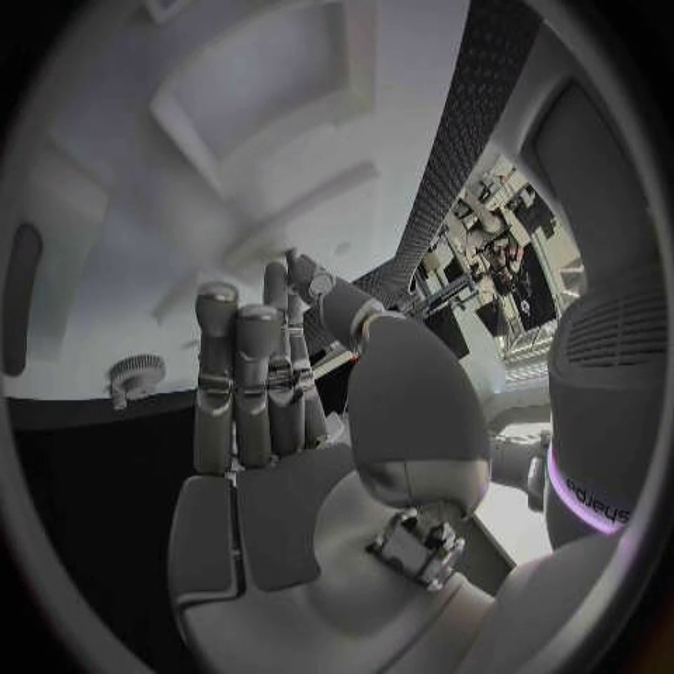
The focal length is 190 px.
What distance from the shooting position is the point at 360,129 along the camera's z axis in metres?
0.074

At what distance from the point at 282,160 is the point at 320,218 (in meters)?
0.049

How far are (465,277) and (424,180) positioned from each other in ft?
4.073

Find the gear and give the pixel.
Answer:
(135, 371)

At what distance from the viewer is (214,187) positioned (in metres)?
0.065

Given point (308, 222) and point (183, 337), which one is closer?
point (308, 222)

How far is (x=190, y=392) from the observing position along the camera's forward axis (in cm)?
30.6

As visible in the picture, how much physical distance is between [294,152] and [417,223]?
0.627 feet

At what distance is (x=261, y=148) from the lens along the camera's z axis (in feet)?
0.204

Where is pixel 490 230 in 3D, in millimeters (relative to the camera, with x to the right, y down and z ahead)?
(1898, -1003, 1643)

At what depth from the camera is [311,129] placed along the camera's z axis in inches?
2.55

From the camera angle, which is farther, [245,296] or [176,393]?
[176,393]

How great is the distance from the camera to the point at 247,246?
0.352ft

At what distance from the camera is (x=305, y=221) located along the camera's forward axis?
115 mm

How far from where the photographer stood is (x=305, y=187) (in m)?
0.092

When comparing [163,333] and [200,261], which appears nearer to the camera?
[200,261]

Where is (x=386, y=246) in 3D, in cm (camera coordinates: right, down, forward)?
(6.6, -8.6, 21.3)

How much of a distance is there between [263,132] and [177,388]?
30.9 centimetres
